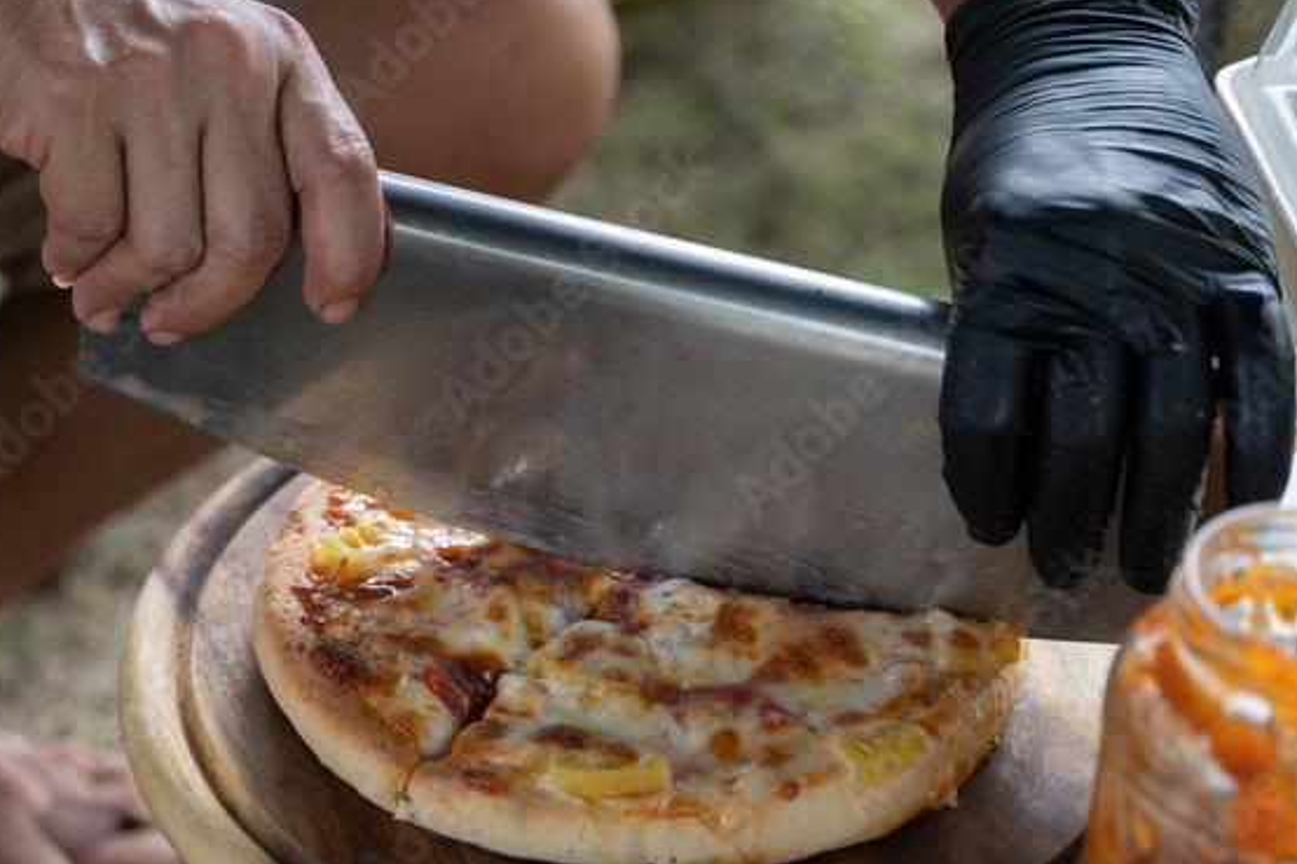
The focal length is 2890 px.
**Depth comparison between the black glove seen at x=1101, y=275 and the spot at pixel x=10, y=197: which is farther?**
the spot at pixel x=10, y=197

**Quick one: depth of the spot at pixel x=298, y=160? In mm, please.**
855 mm

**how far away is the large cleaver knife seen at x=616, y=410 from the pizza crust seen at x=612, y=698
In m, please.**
0.087 m

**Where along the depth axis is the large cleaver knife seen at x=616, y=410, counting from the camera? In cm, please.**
87.4 cm

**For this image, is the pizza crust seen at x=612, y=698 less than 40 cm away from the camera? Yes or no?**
no

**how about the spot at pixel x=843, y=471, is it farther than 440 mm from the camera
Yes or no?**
yes

